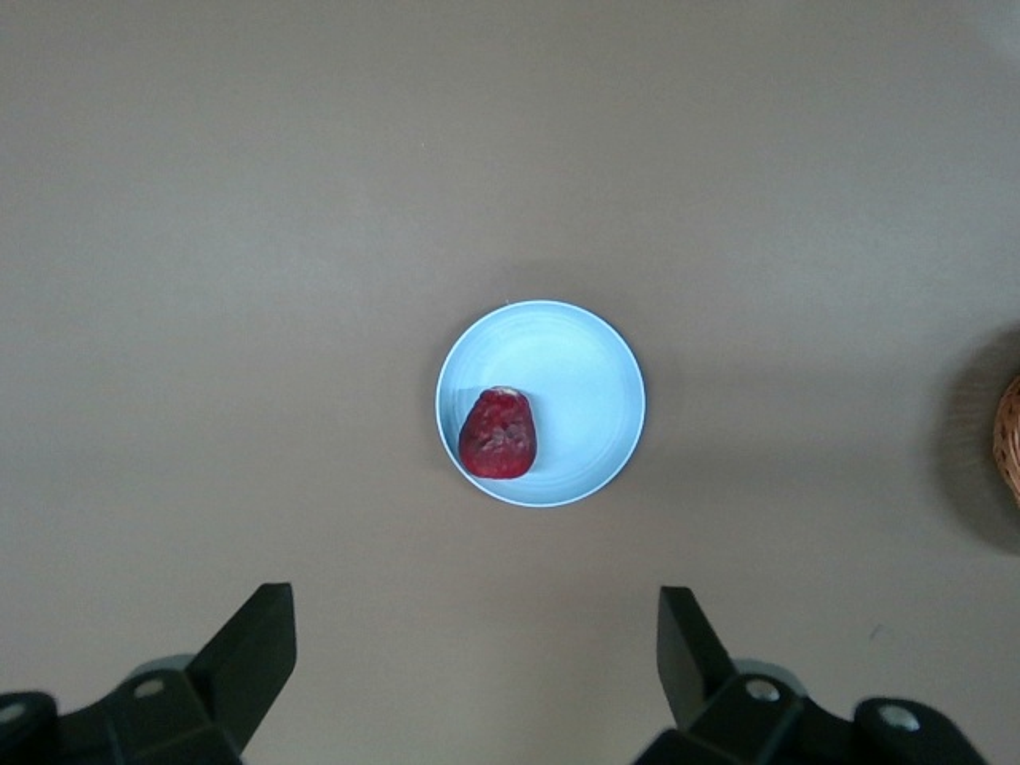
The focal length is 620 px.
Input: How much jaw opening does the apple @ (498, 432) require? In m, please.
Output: 0.067 m
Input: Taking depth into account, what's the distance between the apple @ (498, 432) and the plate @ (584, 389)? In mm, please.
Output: 108 mm
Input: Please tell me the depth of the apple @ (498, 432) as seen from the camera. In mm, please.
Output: 543 mm
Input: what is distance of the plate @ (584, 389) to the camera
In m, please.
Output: 0.603 m
